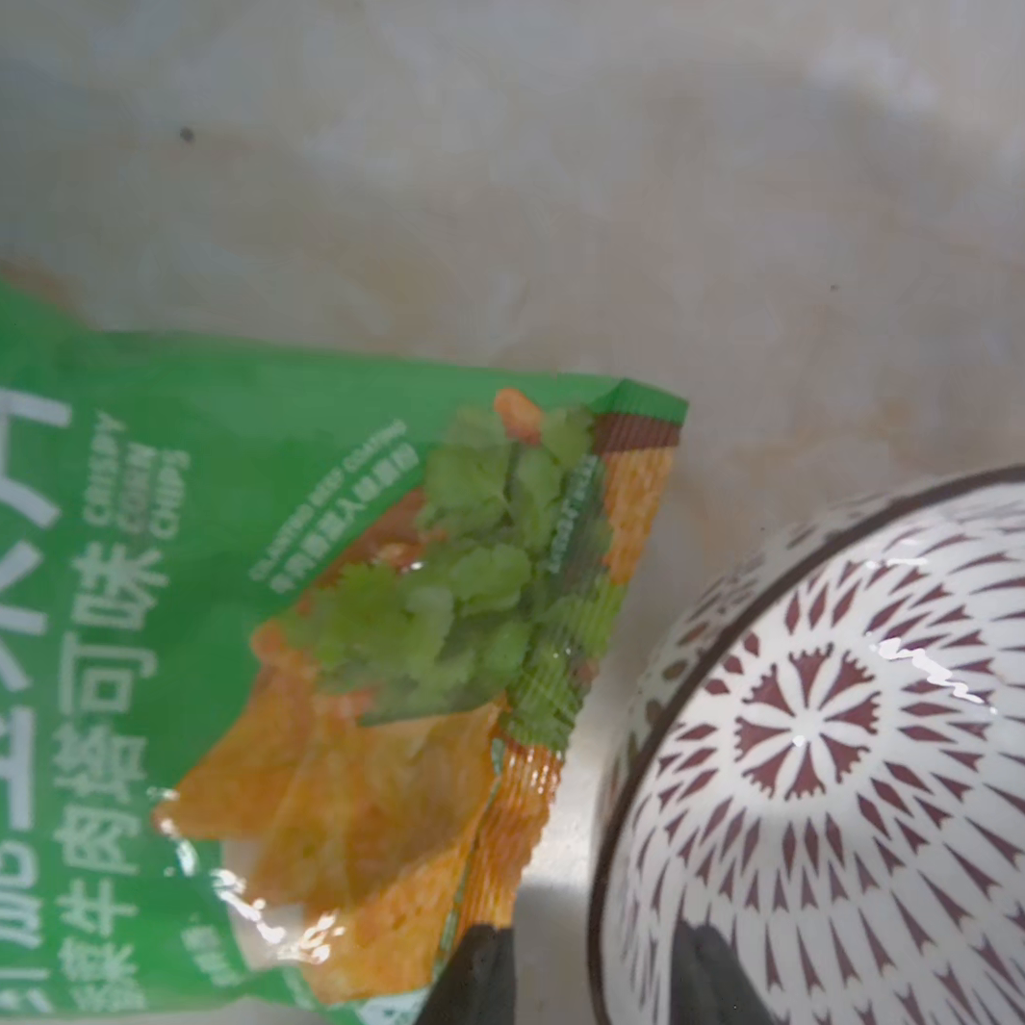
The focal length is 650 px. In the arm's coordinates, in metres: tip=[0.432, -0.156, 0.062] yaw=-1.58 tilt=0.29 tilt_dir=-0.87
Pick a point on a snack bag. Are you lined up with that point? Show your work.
Snack bag: pixel (116, 641)
Where the gripper would land: (569, 938)
Error right in the image ≈ -0.053 m
Error up in the image ≈ 0.046 m
Image right, in the arm's axes = (cos(yaw), sin(yaw)) = (cos(-1.58), sin(-1.58)) = (-0.009, -1.000)
Image up, in the arm's axes = (-sin(yaw), cos(yaw)) = (1.000, -0.009)
Move = error right * image right + error up * image up = -0.053 * (-0.009, -1.000) + 0.046 * (1.000, -0.009) = (0.046, 0.053) m
Target = tip + move = (0.432, -0.156) + (0.046, 0.053) = (0.478, -0.103) m
Distance to move = sqrt(0.046^2 + 0.053^2) = 0.070 m
Lined up (within 0.02 m)? 0.070 >= 0.02, so no
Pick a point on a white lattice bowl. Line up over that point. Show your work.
White lattice bowl: pixel (950, 773)
Where the gripper would land: (569, 938)
Error right in the image ≈ 0.085 m
Error up in the image ≈ 0.001 m
Image right, in the arm's axes = (cos(yaw), sin(yaw)) = (cos(-1.58), sin(-1.58)) = (-0.009, -1.000)
Image up, in the arm's axes = (-sin(yaw), cos(yaw)) = (1.000, -0.009)
Move = error right * image right + error up * image up = 0.085 * (-0.009, -1.000) + 0.001 * (1.000, -0.009) = (0.000, -0.085) m
Target = tip + move = (0.432, -0.156) + (0.000, -0.085) = (0.432, -0.241) m
Distance to move = sqrt(0.000^2 + (-0.085)^2) = 0.085 m
Lined up to begin with (within 0.02 m)? 0.085 >= 0.02, so no
